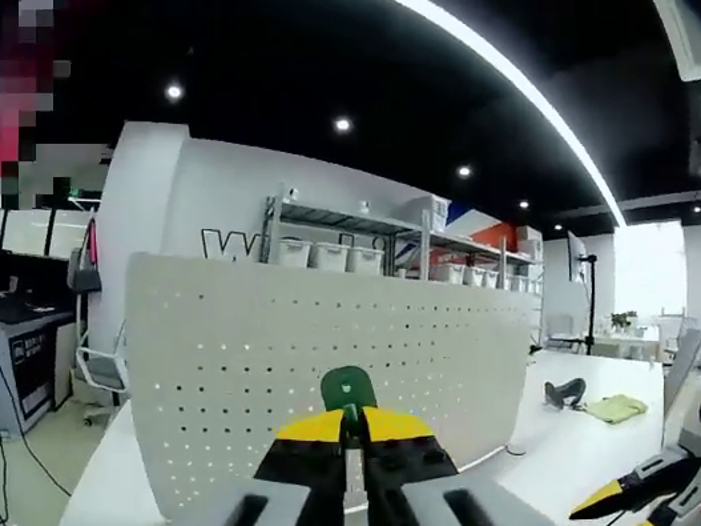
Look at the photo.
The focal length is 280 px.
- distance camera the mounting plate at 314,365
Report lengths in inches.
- about 12.2 inches
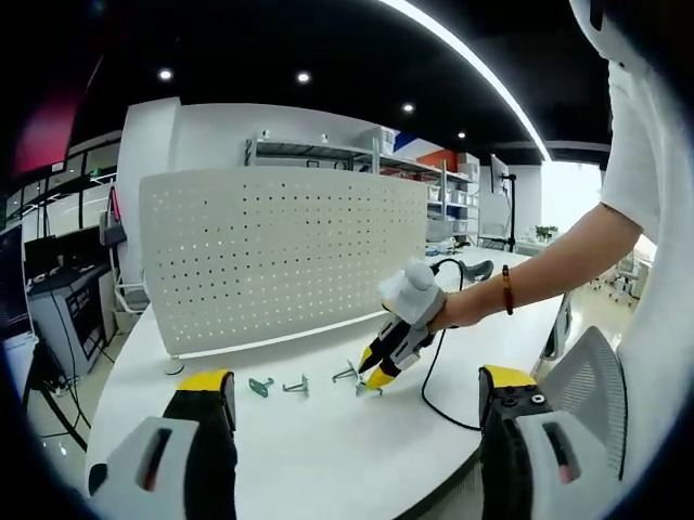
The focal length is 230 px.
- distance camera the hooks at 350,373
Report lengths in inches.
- about 14.9 inches
